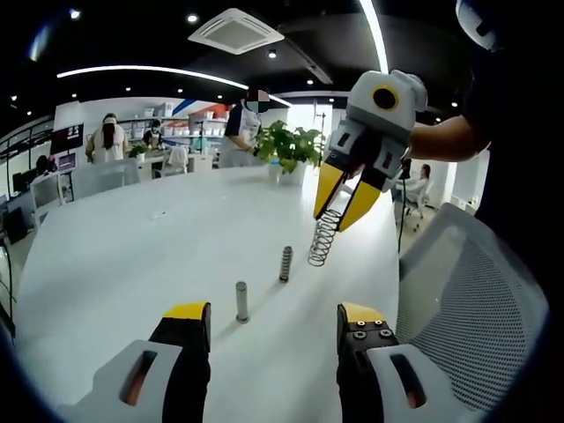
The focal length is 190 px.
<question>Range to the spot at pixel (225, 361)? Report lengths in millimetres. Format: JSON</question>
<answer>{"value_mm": 140}</answer>
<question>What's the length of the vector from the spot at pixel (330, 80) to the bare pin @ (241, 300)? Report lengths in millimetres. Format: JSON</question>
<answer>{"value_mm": 5231}</answer>
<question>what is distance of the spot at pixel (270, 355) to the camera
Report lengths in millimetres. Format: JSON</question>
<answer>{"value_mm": 155}</answer>
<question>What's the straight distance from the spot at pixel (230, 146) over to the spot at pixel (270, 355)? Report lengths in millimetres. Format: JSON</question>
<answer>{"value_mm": 1567}</answer>
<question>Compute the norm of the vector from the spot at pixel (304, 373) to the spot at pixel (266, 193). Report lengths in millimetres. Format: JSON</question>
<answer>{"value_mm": 659}</answer>
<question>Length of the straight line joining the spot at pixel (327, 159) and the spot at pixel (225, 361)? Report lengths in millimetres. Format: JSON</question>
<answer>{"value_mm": 220}</answer>
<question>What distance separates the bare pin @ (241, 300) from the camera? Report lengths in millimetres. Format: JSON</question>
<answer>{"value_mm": 182}</answer>
